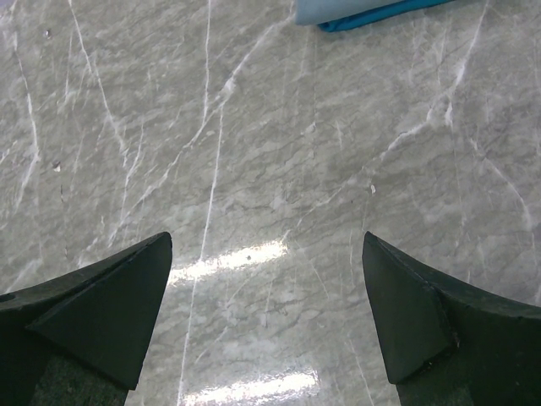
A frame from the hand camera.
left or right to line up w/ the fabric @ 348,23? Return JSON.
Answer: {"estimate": "right"}
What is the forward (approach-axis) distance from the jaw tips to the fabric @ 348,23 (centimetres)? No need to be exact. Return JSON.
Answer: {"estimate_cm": 25}
